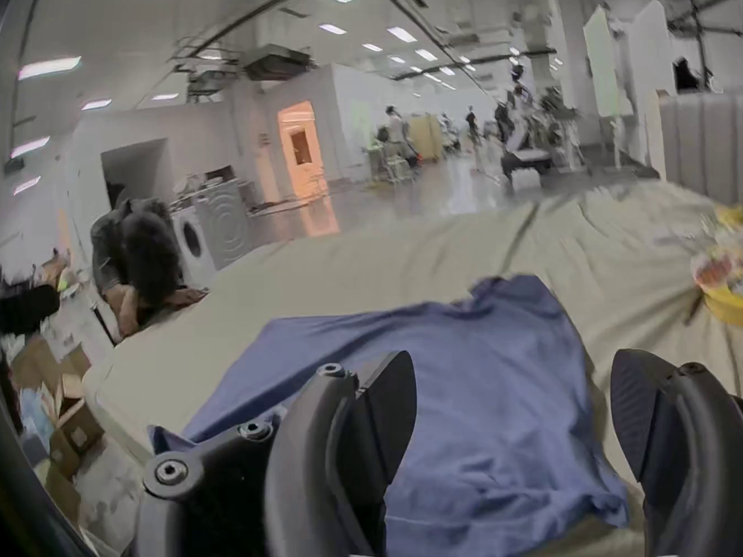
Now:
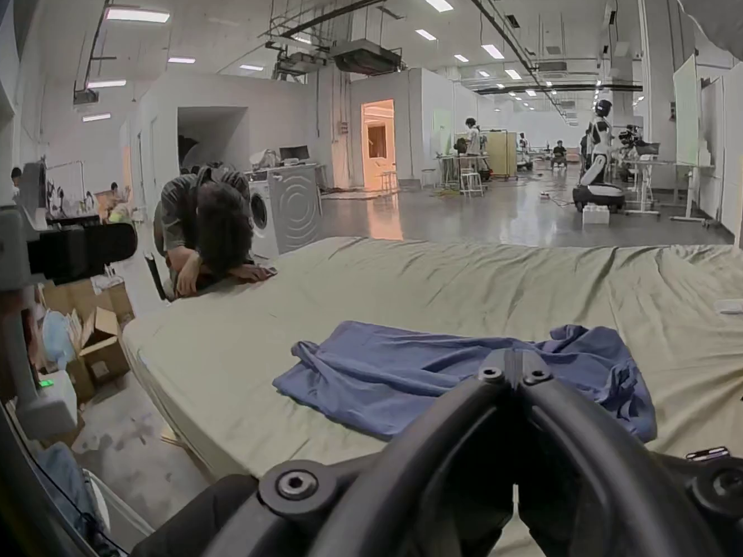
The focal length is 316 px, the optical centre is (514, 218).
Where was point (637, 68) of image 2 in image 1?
[548, 30]
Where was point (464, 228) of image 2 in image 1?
[400, 217]
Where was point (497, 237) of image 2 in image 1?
[431, 218]
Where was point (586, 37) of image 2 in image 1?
[495, 7]
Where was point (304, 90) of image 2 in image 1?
[219, 109]
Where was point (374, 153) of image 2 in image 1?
[299, 160]
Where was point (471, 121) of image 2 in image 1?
[390, 109]
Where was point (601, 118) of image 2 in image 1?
[516, 82]
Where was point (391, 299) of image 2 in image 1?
[315, 291]
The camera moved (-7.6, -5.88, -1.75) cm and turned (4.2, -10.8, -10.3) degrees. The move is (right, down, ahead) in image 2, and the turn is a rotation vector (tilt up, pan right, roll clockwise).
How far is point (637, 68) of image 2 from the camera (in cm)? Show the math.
Same point in image 1: (548, 30)
Lens distortion: too large to triangulate
Depth ≈ 659.3 cm
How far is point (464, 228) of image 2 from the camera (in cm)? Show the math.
Same point in image 1: (400, 217)
Lens distortion: small
Without the rotation = (400, 217) rotated by (-4.2, 10.8, 10.3) degrees = (463, 225)
Disparity in y = 225 - 228 = -3 px, too small to triangulate
Depth ≈ 378.2 cm
